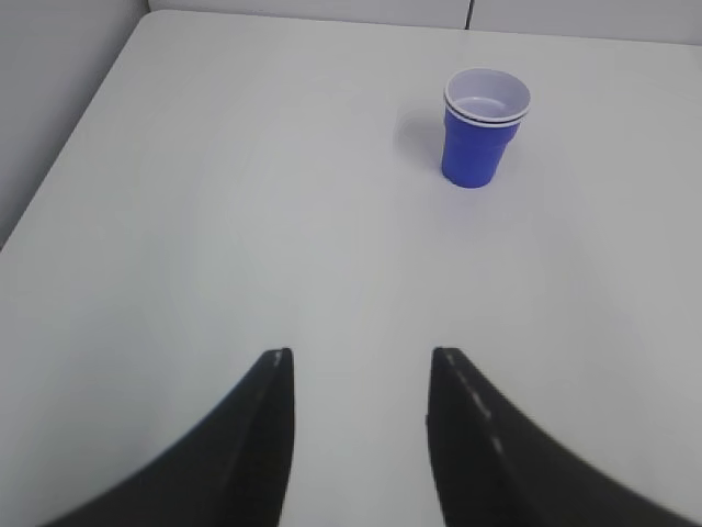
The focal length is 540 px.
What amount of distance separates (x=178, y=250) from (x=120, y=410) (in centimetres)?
13.4

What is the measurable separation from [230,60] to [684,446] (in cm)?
55.4

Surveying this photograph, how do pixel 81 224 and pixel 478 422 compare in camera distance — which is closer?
pixel 478 422

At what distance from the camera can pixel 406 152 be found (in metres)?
0.529

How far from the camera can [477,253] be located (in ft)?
1.489

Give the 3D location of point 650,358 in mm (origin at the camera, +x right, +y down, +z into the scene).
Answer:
(219, 82, 398)

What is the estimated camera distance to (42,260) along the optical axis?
0.433 metres

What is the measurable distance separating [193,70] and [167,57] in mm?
41

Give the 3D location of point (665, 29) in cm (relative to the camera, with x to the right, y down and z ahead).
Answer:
(37.7, -26.0, 65.3)

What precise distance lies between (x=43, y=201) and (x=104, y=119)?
0.114m

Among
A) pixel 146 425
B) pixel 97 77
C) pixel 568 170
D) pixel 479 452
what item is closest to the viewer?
pixel 479 452

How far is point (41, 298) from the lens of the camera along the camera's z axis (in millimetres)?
413

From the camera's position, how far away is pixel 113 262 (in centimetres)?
43.5

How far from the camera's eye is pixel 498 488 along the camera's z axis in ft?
0.256

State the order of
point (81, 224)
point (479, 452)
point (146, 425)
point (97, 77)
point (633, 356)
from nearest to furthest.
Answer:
point (479, 452)
point (146, 425)
point (633, 356)
point (81, 224)
point (97, 77)

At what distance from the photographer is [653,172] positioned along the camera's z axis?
523 mm

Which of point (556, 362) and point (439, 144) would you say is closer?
point (556, 362)

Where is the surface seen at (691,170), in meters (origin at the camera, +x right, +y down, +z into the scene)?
(0.329, -0.072, 0.526)

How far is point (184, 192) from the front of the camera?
19.08 inches

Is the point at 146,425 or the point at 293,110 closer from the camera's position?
the point at 146,425

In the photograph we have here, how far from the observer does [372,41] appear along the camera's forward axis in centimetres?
64.7

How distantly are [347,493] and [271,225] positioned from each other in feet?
0.735

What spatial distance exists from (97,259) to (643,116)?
0.551 meters
